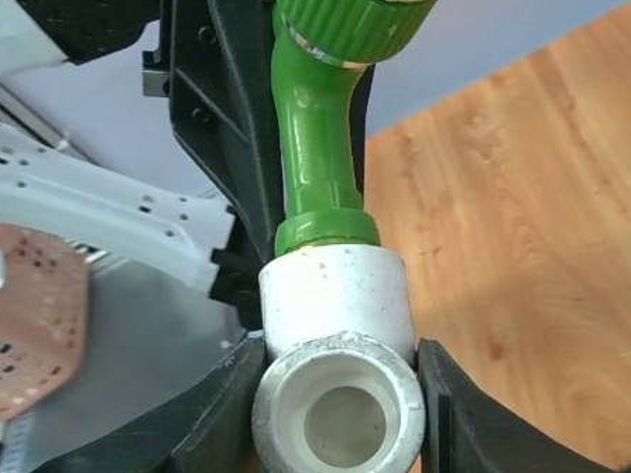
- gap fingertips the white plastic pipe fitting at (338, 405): 2.1 cm
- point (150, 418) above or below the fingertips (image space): below
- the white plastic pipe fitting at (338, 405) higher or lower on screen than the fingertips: lower
